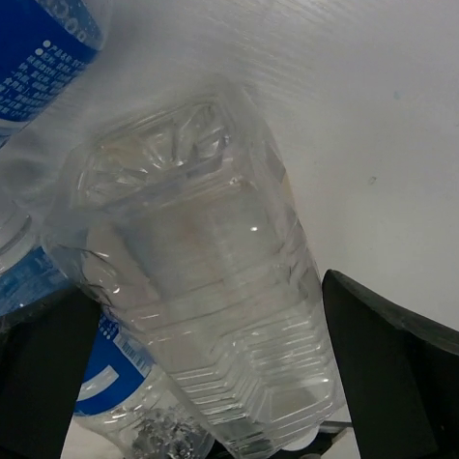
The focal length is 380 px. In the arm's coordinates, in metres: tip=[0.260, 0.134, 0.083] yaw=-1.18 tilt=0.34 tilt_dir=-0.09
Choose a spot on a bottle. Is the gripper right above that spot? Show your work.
Bottle: pixel (125, 403)
Going straight down, the gripper lands at: (211, 279)
Gap right in the picture ≈ -0.045 m
Gap up in the picture ≈ -0.075 m
Picture right, in the arm's axes = (cos(yaw), sin(yaw)) = (cos(-1.18), sin(-1.18)) = (0.381, -0.925)
Picture up, in the arm's axes = (-sin(yaw), cos(yaw)) = (0.925, 0.381)
Move = gap right × picture right + gap up × picture up = -0.045 × (0.381, -0.925) + (-0.075) × (0.925, 0.381) = (-0.087, 0.013) m
Goal = tip + move = (0.260, 0.134) + (-0.087, 0.013) = (0.173, 0.147) m
Distance to move = √((-0.087)² + 0.013²) = 0.088 m
Lined up (within 0.02 m)? 0.088 ≥ 0.02, so no
